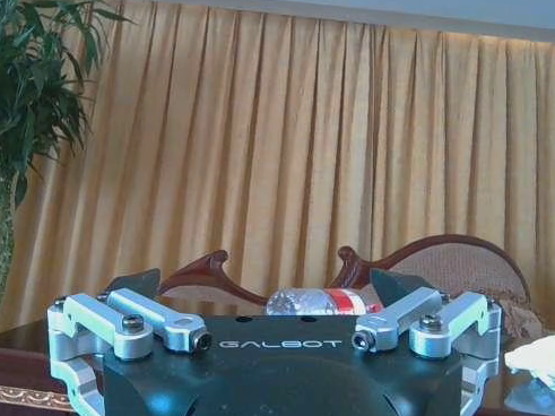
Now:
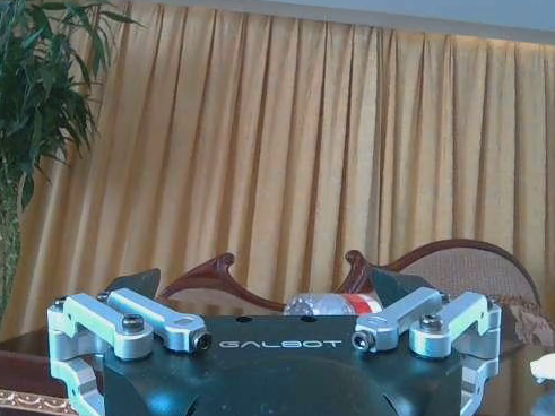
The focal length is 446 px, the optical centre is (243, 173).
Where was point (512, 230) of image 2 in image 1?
[503, 225]
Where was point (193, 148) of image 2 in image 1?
[187, 146]
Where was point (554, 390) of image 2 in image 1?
[528, 380]
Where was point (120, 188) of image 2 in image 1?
[114, 186]
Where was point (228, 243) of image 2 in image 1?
[222, 240]
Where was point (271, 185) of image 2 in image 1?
[265, 182]
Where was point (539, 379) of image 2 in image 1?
[513, 370]
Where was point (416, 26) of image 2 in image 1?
[408, 23]
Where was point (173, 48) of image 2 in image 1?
[166, 45]
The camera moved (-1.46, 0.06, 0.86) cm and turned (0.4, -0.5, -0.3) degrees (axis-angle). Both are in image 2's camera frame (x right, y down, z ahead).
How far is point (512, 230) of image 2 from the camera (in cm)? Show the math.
In image 1: (503, 225)
Lens distortion: small
Without the rotation = (503, 225) rotated by (-0.4, 0.5, 0.3) degrees = (508, 230)
Disparity in x = 508 - 512 = -4 px, too small to triangulate
Depth by eye: about 246.0 cm
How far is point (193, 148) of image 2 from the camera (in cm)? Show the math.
In image 1: (187, 146)
Lens distortion: small
Without the rotation = (187, 146) rotated by (-0.4, 0.5, 0.3) degrees = (191, 149)
Disparity in x = 191 - 193 = -2 px, too small to triangulate
Depth by eye: about 256.5 cm
